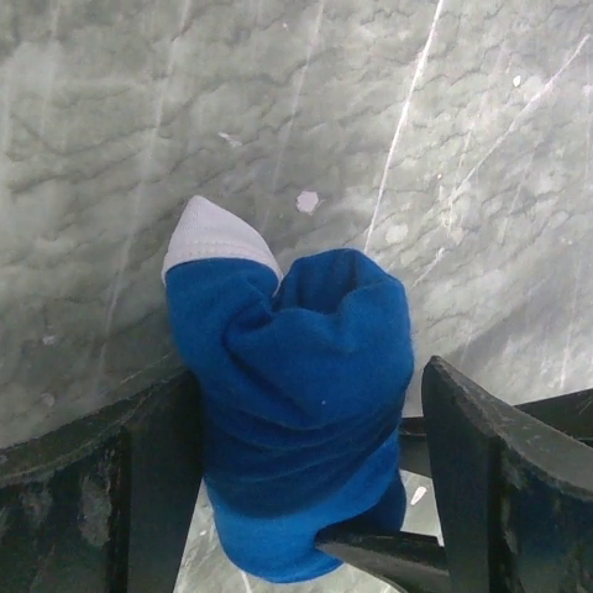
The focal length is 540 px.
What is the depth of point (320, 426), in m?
0.118
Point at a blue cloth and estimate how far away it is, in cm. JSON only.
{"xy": [294, 349], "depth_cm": 11.1}
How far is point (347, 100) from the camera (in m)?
0.150
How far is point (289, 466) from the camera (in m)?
0.127
